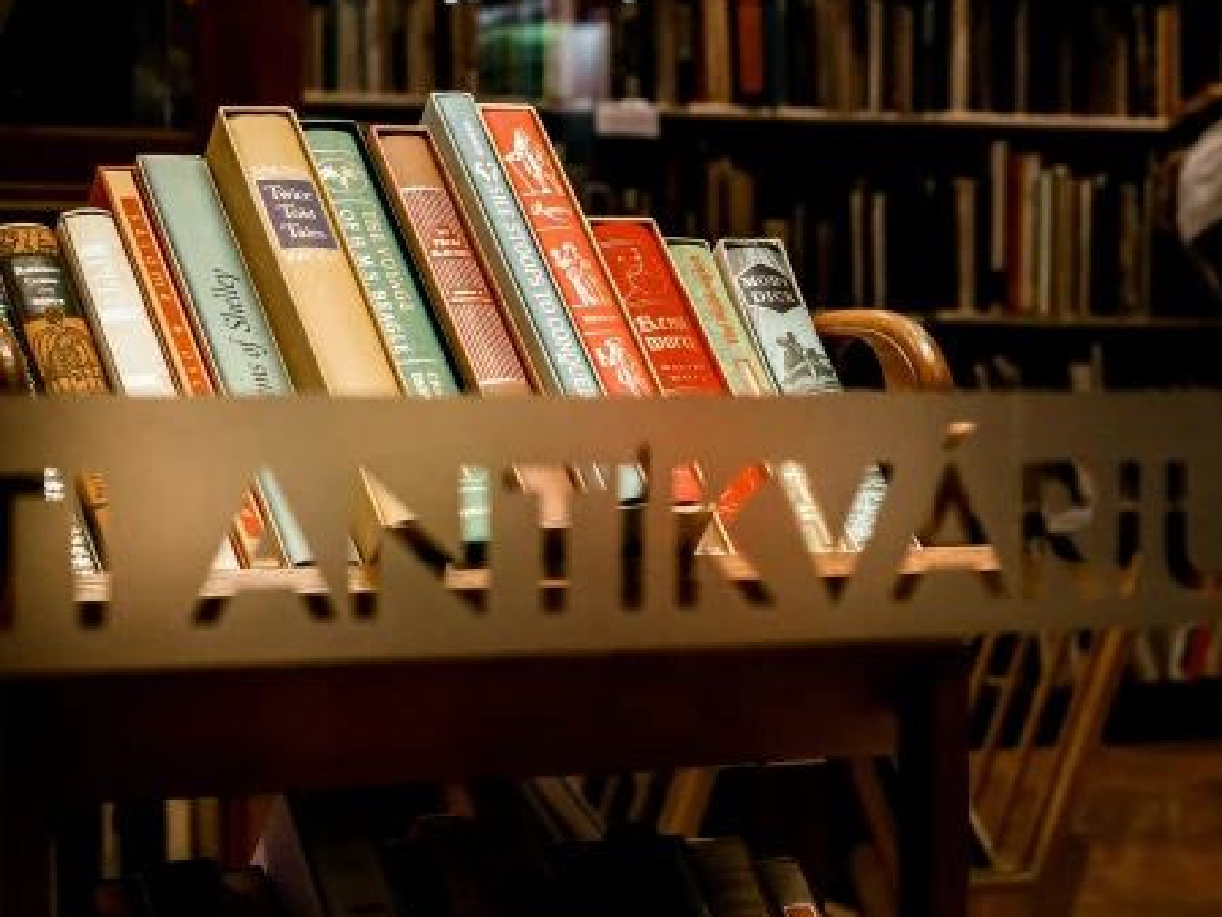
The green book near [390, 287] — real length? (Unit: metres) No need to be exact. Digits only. 0.19
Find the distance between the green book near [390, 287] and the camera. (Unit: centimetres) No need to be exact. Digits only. 165
